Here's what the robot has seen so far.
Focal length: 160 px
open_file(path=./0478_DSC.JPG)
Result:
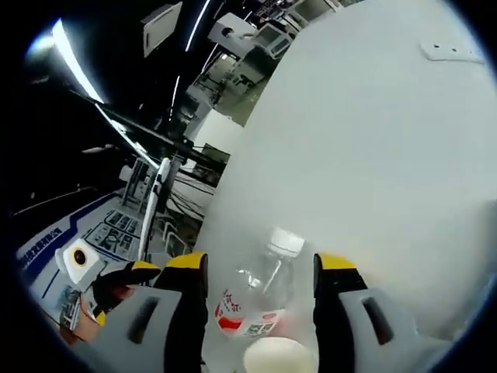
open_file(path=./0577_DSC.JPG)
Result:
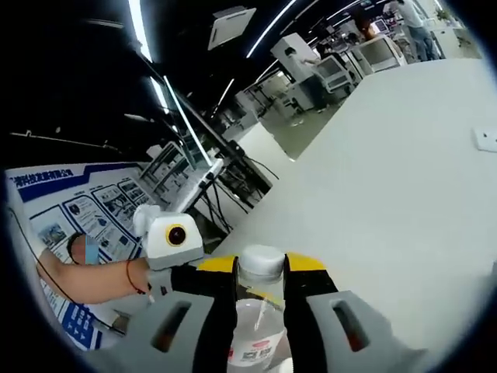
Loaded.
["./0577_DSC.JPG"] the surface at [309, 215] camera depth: 27.0 centimeters
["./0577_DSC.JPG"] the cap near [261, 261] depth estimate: 9.8 centimeters
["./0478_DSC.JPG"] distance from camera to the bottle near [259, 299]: 11.1 centimeters
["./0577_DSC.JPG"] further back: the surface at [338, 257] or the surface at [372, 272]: the surface at [338, 257]
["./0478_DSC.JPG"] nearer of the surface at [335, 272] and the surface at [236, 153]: the surface at [335, 272]
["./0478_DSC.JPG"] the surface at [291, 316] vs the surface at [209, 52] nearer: the surface at [291, 316]
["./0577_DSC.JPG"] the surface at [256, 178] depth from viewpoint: 54.0 centimeters
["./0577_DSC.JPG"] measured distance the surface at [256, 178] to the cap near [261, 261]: 44.6 centimeters
